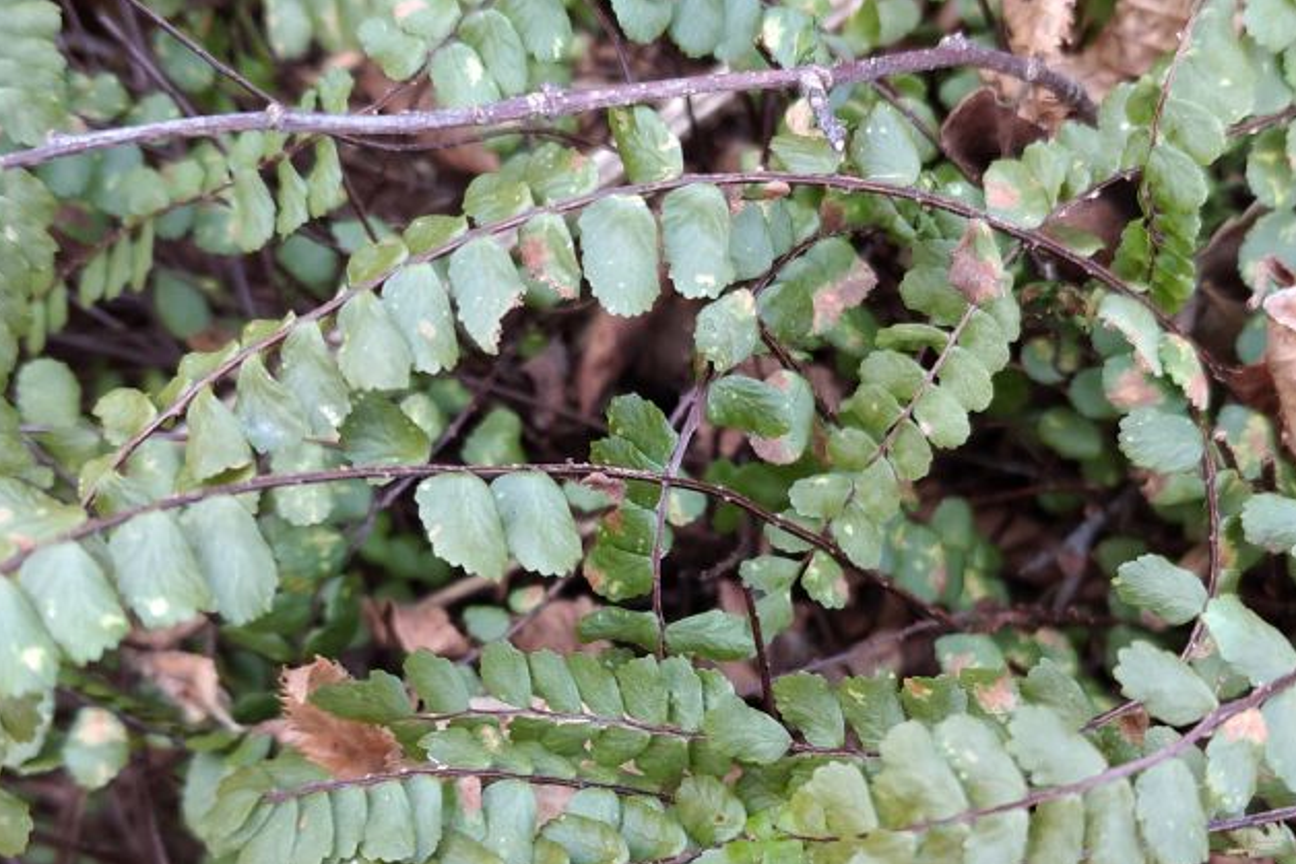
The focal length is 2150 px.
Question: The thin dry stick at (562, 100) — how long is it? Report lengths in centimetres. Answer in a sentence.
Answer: From one end to the other, the thin dry stick at (562, 100) is roughly 13.8cm.

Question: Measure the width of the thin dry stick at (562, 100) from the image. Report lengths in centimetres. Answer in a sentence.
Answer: The width of the thin dry stick at (562, 100) is 0.4cm.

